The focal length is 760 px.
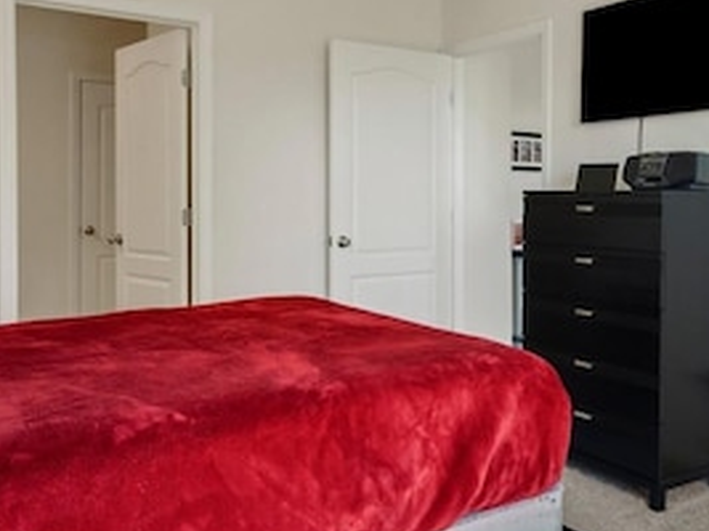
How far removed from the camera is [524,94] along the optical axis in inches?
204

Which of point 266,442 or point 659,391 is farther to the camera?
point 659,391

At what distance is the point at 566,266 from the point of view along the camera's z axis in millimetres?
3053

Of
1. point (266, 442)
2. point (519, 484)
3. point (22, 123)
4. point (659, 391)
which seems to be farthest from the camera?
point (22, 123)

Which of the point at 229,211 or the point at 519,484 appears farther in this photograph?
the point at 229,211

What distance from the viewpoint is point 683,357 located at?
2.71 meters

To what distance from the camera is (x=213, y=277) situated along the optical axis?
3.90 meters

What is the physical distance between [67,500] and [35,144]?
405 cm

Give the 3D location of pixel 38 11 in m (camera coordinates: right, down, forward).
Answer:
(-1.91, -1.57, 4.75)

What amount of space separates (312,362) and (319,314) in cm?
71

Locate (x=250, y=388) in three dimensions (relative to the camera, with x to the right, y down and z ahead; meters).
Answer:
(-0.20, 0.24, 1.60)

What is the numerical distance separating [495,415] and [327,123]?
8.84 ft

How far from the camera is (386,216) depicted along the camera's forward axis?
4.27 metres

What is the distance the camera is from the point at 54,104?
4931 mm

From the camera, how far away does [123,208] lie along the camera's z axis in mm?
4336

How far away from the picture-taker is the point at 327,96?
413 centimetres

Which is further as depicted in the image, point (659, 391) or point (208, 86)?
point (208, 86)

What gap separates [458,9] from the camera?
437 cm

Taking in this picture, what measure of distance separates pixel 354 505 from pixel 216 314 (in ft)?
3.89

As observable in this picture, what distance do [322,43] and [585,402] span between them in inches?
93.3

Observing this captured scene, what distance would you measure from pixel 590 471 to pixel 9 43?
3.04 meters

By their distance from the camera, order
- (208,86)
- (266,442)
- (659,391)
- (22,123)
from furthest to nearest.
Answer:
(22,123) → (208,86) → (659,391) → (266,442)

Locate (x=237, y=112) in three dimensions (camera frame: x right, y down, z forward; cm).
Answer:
(-58, -80, 392)
